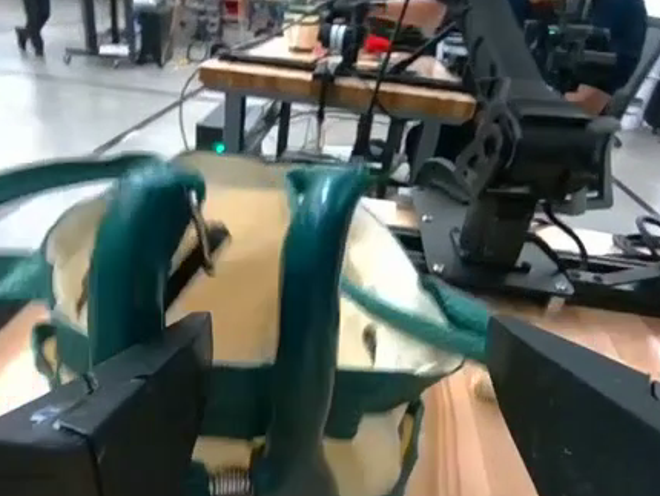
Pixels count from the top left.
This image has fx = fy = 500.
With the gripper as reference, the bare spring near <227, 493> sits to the left.
